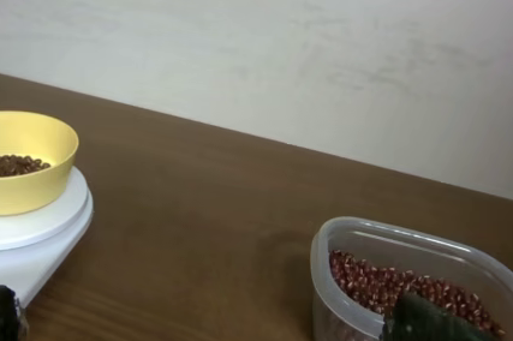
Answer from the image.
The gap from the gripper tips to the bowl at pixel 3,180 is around 10 inches.
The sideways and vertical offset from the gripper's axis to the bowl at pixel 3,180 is 6 inches left and 2 inches down.
